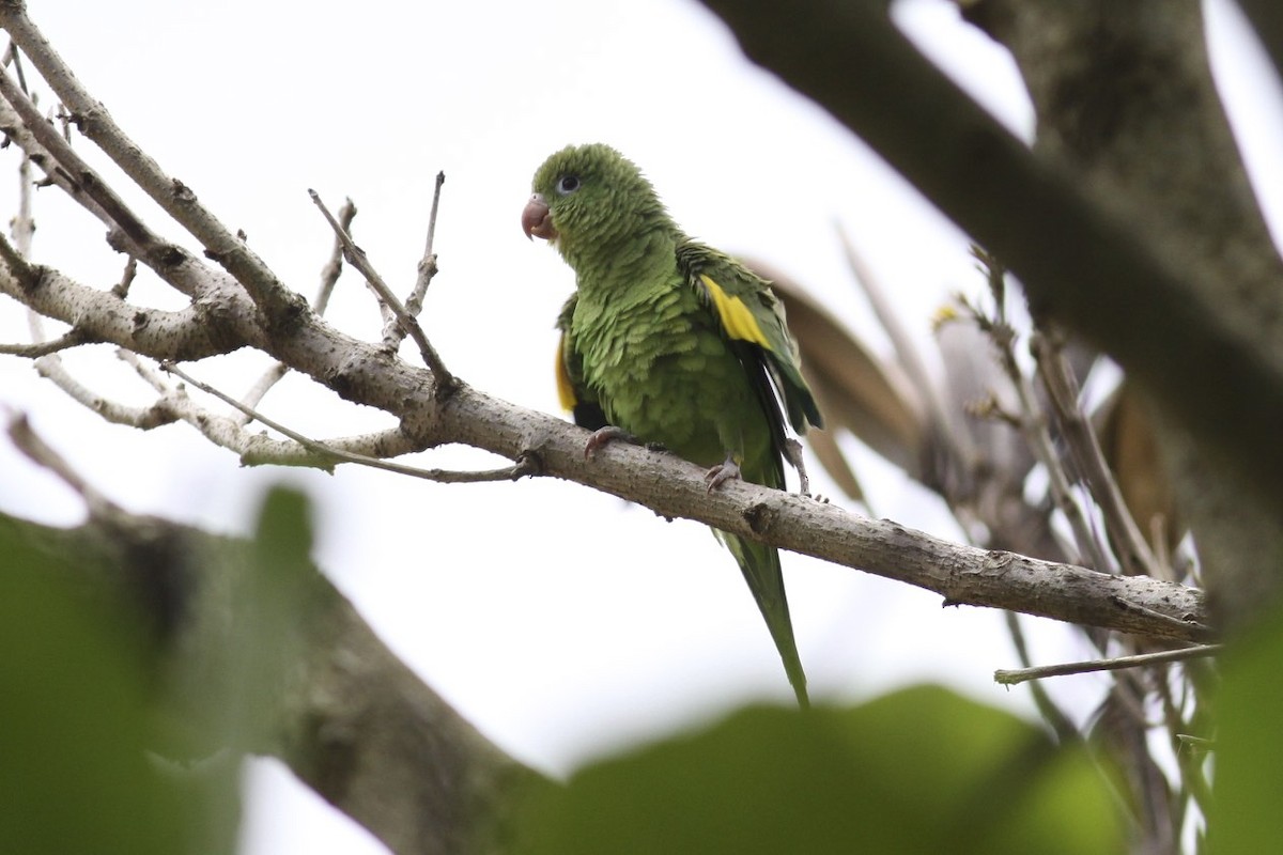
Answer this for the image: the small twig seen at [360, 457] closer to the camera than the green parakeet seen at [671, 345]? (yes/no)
yes
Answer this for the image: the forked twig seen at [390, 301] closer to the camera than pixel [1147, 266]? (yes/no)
no
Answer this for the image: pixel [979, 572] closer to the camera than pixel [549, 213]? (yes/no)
yes
